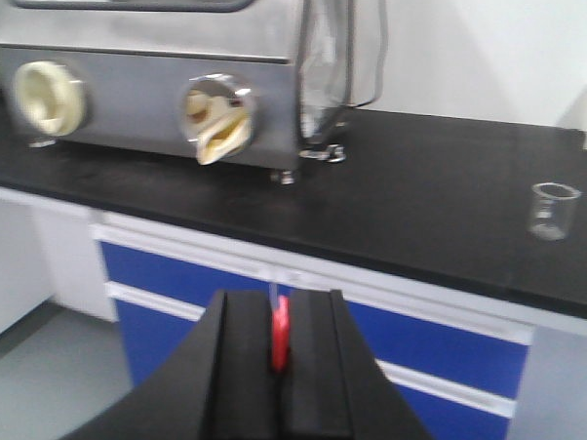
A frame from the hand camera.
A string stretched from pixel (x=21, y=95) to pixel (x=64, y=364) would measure 913 mm.
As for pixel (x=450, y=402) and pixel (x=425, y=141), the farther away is pixel (x=425, y=141).
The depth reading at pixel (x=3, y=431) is 1323 mm.
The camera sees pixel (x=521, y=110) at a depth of 1216 mm.
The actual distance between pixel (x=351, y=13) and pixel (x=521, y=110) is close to 489 mm.
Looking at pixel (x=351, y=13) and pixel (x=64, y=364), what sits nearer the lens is pixel (x=351, y=13).
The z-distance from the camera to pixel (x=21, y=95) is 989 mm.
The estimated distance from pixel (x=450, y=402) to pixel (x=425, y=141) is 567 mm.
